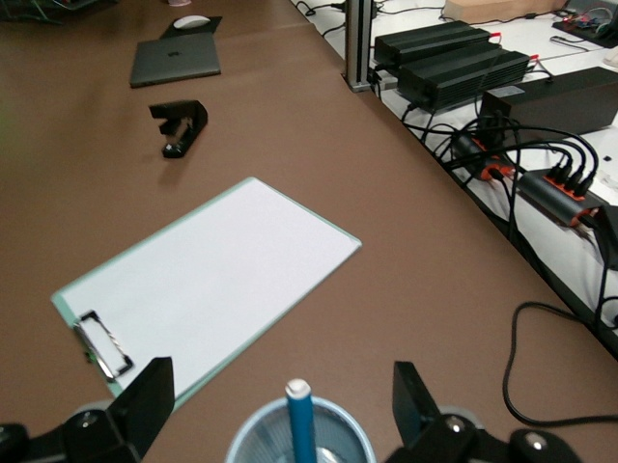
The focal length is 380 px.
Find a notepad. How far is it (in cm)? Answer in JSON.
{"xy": [198, 289], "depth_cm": 43.1}
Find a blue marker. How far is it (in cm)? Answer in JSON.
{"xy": [296, 390], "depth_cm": 22.5}
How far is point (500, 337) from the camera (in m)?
0.372
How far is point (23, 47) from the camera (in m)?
1.121
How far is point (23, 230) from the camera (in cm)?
52.4
